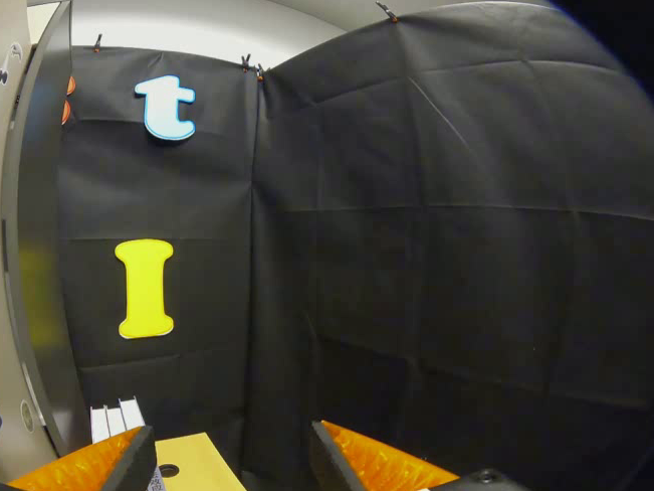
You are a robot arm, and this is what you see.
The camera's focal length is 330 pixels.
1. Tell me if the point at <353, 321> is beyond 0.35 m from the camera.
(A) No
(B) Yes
B
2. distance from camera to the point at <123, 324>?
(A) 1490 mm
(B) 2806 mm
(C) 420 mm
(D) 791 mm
D
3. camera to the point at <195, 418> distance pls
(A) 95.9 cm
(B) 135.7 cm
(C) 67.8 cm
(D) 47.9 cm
A
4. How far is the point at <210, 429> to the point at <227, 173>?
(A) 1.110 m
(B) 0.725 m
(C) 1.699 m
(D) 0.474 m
A
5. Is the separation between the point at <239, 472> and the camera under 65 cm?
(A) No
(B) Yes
A
